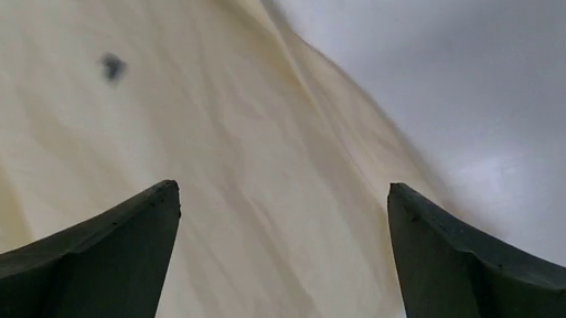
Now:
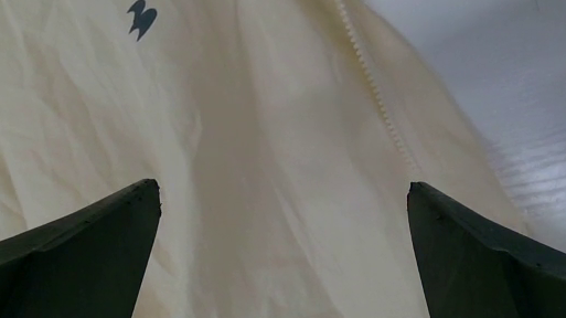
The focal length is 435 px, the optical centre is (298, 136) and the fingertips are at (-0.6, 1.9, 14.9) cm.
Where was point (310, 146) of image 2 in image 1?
[273, 159]
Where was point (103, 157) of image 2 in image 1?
[89, 182]
